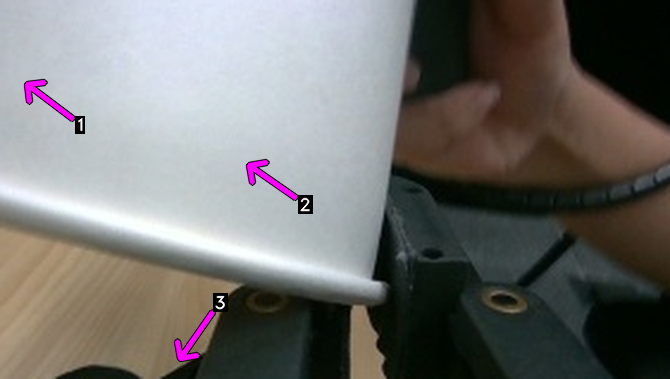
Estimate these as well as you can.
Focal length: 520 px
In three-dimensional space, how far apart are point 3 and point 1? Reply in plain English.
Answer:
From point 3 to point 1 it is 23.7 cm.
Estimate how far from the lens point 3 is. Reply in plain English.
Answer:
Seen from the camera, point 3 lies at a depth of 27.2 cm.
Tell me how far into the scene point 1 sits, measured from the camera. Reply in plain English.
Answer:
Point 1 appears at a camera distance of 6.3 cm.
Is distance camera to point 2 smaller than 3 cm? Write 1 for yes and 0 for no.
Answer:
0
